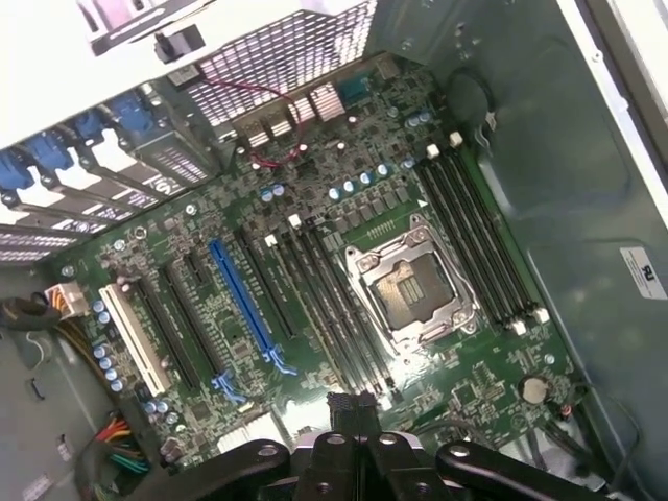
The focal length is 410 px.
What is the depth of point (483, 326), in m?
0.322
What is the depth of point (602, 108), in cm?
18.7
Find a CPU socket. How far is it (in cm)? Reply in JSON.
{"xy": [411, 287], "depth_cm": 31.8}
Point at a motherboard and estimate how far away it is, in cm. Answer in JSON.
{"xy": [358, 266], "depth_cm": 31.4}
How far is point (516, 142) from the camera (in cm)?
26.9
